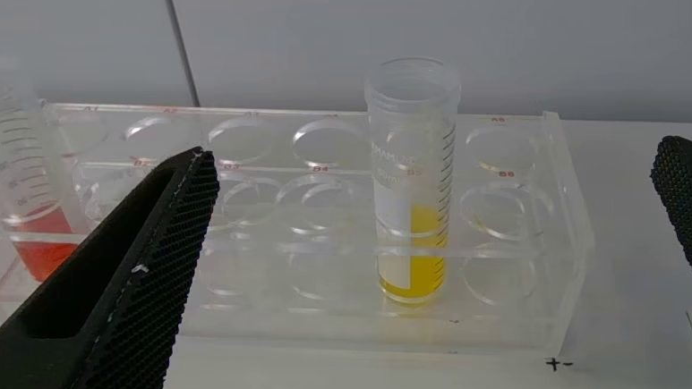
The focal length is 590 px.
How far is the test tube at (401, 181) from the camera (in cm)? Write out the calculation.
Real size ≈ 2.6 cm
Edge pixels: (373, 181), (450, 181)
Size in the image = 450 − 373 = 77 px
Depth = focal length × real size / size in the image = 590 × 2.6 / 77 = 19.9 cm
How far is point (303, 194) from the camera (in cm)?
28.8
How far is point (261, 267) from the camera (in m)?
0.26
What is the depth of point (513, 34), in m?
0.36
